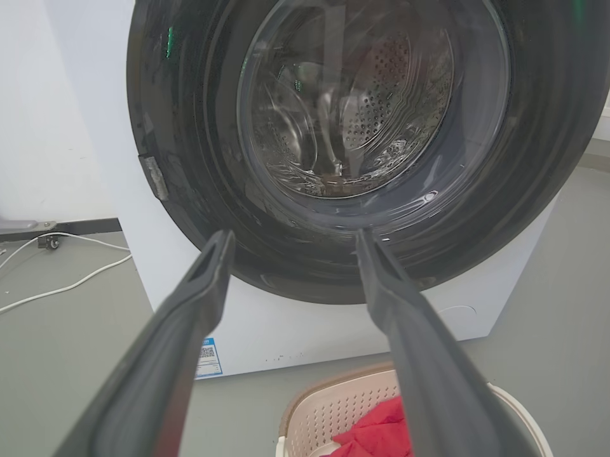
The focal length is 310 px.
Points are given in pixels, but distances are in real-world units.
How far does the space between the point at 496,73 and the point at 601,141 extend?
141.4cm

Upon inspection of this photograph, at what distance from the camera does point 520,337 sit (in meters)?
0.666

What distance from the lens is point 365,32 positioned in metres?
0.334

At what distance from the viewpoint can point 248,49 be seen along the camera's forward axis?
0.291 meters

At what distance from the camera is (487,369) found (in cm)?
60.8

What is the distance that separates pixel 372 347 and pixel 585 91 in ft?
1.645

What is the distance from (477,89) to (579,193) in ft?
3.786

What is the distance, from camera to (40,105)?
2.629 feet

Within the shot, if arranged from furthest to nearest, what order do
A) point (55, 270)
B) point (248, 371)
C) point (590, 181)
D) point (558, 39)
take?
point (590, 181) → point (55, 270) → point (248, 371) → point (558, 39)

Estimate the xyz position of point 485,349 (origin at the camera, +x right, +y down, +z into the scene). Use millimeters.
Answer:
(375, 252, 648)

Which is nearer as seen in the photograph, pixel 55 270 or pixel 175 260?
pixel 175 260

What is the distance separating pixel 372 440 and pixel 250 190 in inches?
15.92

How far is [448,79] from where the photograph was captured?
1.227 feet

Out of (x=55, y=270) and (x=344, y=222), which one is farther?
(x=55, y=270)

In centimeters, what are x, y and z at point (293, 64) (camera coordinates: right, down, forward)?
(-1.2, -18.3, 33.9)

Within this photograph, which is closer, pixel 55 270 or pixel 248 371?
pixel 248 371

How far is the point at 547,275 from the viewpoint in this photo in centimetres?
81.3

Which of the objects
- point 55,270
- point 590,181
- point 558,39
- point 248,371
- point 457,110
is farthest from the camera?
point 590,181

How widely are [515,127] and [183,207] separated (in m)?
0.390

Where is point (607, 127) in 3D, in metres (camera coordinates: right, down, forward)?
(1.249, -0.416, 1.226)

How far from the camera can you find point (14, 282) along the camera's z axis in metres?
0.858

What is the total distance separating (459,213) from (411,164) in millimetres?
97

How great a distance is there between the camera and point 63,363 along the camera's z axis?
645mm
